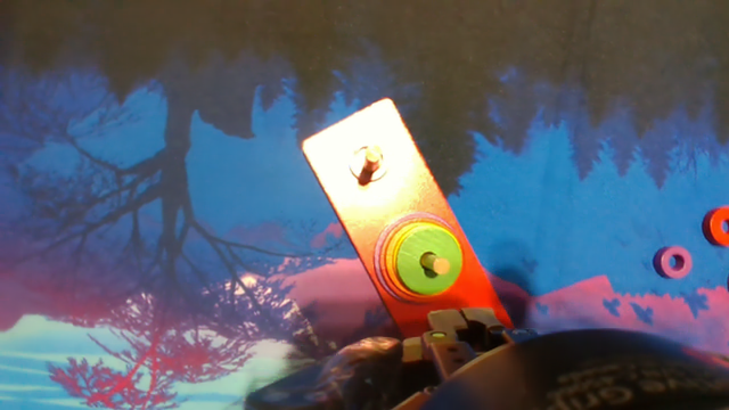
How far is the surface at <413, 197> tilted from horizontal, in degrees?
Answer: approximately 6 degrees
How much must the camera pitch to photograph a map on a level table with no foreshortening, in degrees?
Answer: approximately 3 degrees
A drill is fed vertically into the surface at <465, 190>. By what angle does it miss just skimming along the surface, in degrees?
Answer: approximately 90 degrees
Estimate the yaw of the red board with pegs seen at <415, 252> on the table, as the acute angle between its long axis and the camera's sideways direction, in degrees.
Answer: approximately 62 degrees
